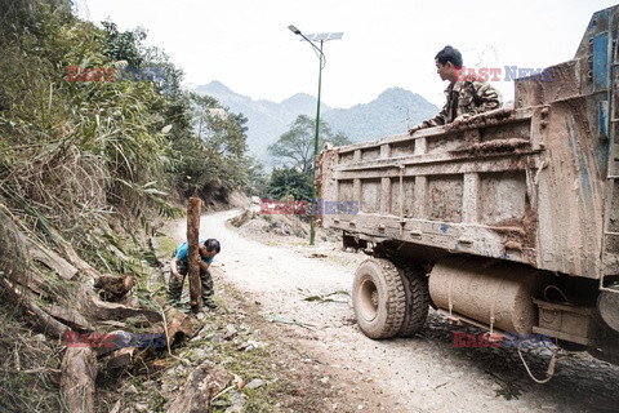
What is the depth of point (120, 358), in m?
2.926
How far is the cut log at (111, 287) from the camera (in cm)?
330.5
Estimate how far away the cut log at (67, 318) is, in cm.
287.7
